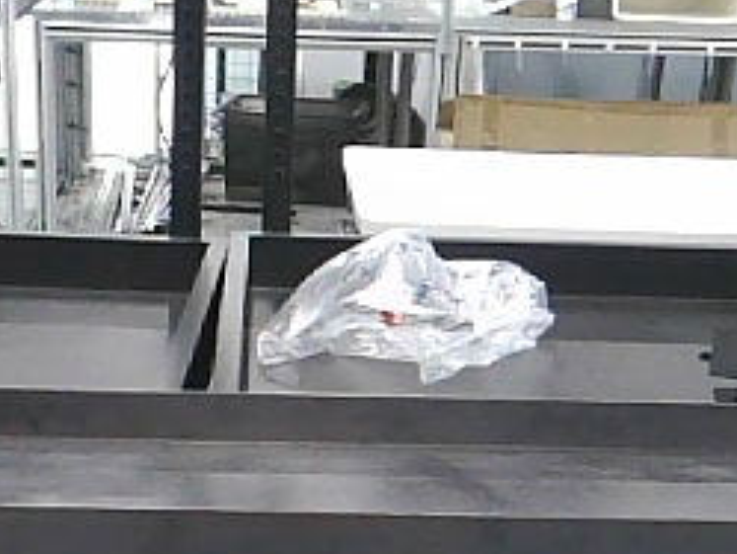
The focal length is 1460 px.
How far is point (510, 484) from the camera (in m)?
0.969
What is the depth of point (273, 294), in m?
1.655
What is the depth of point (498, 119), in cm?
329.6
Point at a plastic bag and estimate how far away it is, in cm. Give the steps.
Pixel: (386, 300)
Edges: (293, 293), (549, 322)
Size in the image = √((549 − 293)² + (322 − 293)²) = 258 px
True size ≈ 26.9 cm
Depth = focal length × true size / size in the image = 1460 × 26.9 / 258 = 152.2 cm
